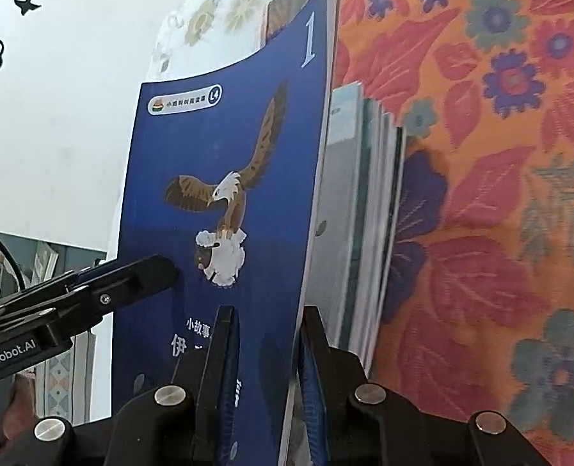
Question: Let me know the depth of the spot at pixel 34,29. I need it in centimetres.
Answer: 108 cm

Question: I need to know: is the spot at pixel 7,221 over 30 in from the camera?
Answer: yes

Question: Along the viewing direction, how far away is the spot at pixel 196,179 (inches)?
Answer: 6 in

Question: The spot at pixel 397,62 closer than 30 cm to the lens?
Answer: yes

